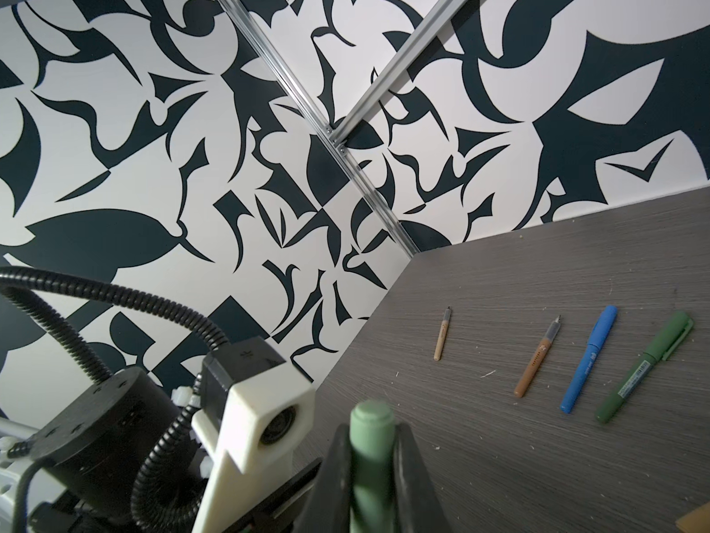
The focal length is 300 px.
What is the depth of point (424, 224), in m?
0.89
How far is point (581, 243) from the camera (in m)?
0.49
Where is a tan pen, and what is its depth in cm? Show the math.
Pixel: (546, 342)
Endpoints: (517, 396), (559, 317)
Size in pixels = sqrt((559 - 517)**2 + (396 - 317)**2) = 89 px
Physical size ~ 11.7 cm
Depth = focal length * physical size / size in pixels = 300 * 11.7 / 89 = 39.4 cm
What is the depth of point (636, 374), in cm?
29.5
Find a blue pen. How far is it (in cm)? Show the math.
Pixel: (606, 319)
Endpoints: (562, 411), (613, 305)
Size in pixels = sqrt((613 - 562)**2 + (411 - 305)**2) = 118 px
Physical size ~ 13.7 cm
Depth = focal length * physical size / size in pixels = 300 * 13.7 / 118 = 34.8 cm
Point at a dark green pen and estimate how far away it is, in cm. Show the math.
Pixel: (660, 349)
Endpoints: (601, 422), (687, 315)
Size in pixels = sqrt((687 - 601)**2 + (422 - 315)**2) = 137 px
Physical size ~ 13.4 cm
Depth = focal length * physical size / size in pixels = 300 * 13.4 / 137 = 29.3 cm
